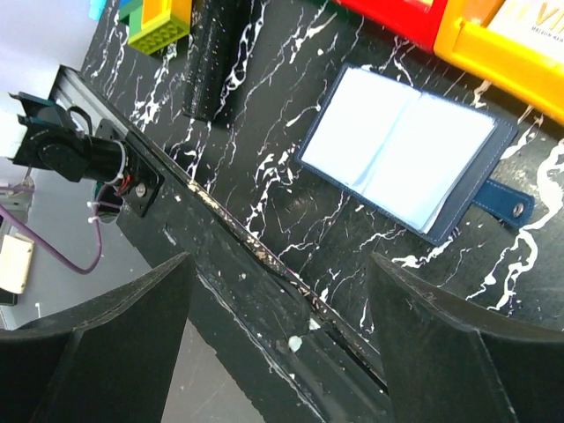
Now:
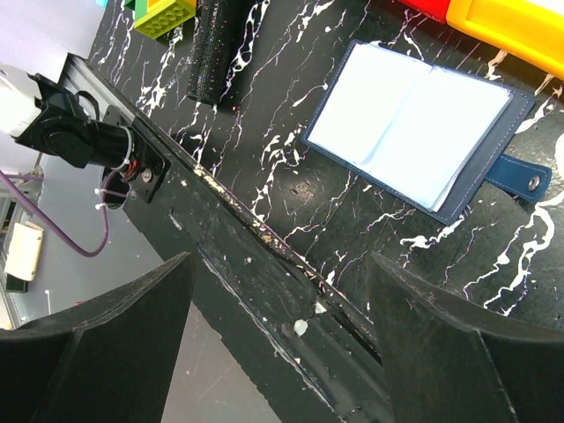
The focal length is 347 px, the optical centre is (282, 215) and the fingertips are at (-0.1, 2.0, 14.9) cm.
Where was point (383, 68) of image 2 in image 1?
[374, 92]
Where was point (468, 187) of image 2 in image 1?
[456, 210]
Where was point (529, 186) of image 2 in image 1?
[514, 213]
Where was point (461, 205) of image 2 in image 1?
[449, 227]
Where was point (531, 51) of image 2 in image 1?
[514, 84]
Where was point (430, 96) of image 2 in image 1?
[419, 121]
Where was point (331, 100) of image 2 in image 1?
[324, 122]
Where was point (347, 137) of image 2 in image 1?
[340, 159]
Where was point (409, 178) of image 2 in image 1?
[400, 200]
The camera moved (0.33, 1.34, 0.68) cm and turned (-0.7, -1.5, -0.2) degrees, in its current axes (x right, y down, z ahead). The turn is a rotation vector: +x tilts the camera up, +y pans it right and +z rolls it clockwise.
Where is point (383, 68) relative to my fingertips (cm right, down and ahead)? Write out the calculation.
Same point in image 1: (374, 92)
Lens distortion: small
With the camera's turn undone = (374, 92) rotated by (0.7, 1.5, 0.2) degrees = (385, 87)
Parallax in y = 87 - 68 = 19 px
Pixels from centre = 87 - 215 = -128 px
Depth = (focal length * move down - pixels from centre * move ahead) / parallax = (347 * 1.34 - (-128) * 0.68) / 19 = (464.98 - (-87.04)) / 19 = 552.02 / 19 = 29.1 cm
Right of the camera = (x - centre x) * depth / focal length = (383 - 282) * 29.1 / 347 = 8.5 cm
Down from the camera = (y - centre y) * depth / focal length = (68 - 215) * 29.1 / 347 = -12.3 cm
From the fingertips = (right, down, depth) - fingertips = (8.5, -12.3, 29.1) - (-0.1, 2.0, 14.9) = (8.6, -14.3, 14.2) cm
Is that point where the fingertips would close? no
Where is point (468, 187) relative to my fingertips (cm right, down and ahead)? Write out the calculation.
Same point in image 1: (456, 210)
Lens distortion: small
With the camera's turn undone = (456, 210) rotated by (0.7, 1.5, 0.2) degrees = (468, 206)
Parallax in y = 206 - 187 = 19 px
Pixels from centre = 206 - 215 = -9 px
Depth = (focal length * move down - pixels from centre * move ahead) / parallax = (347 * 1.34 - (-9) * 0.68) / 19 = (464.98 - (-6.12)) / 19 = 471.1 / 19 = 24.8 cm
Right of the camera = (x - centre x) * depth / focal length = (468 - 282) * 24.8 / 347 = 13.3 cm
Down from the camera = (y - centre y) * depth / focal length = (187 - 215) * 24.8 / 347 = -2.0 cm
From the fingertips = (right, down, depth) - fingertips = (13.3, -2.0, 24.8) - (-0.1, 2.0, 14.9) = (13.4, -4.0, 9.9) cm
Is that point where the fingertips would close? no
